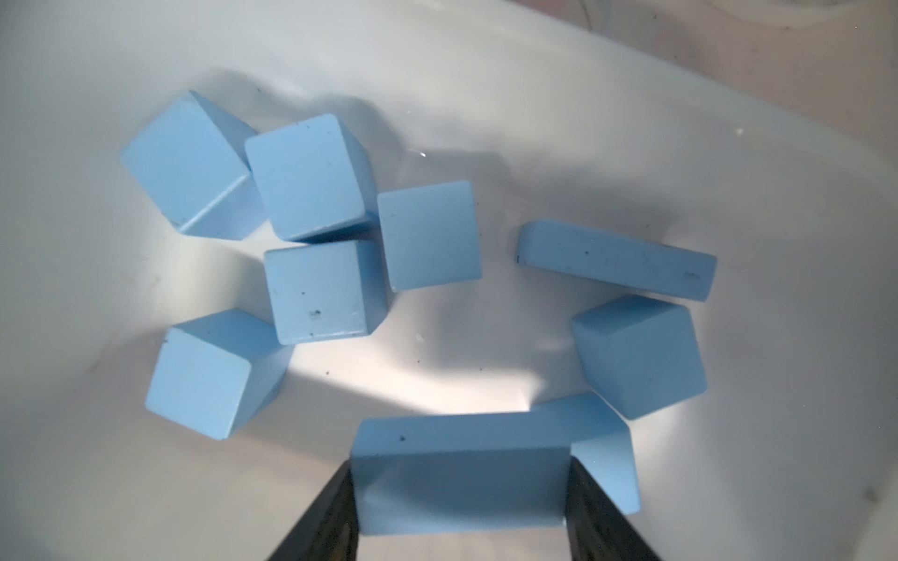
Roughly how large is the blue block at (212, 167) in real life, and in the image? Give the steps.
Physical size ~ 3.9 cm
Edge pixels: (162, 212), (254, 131)
Size in the image = sqrt((254 - 162)**2 + (212 - 131)**2) = 123 px
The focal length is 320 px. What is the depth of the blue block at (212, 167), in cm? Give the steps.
Distance = focal length * physical size / size in the image = 320 * 3.9 / 123 = 10.1 cm
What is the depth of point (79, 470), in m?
0.103
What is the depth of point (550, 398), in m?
0.136
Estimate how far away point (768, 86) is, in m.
0.128
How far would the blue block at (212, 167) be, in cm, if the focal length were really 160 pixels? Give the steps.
Distance = focal length * physical size / size in the image = 160 * 3.9 / 123 = 5.1 cm
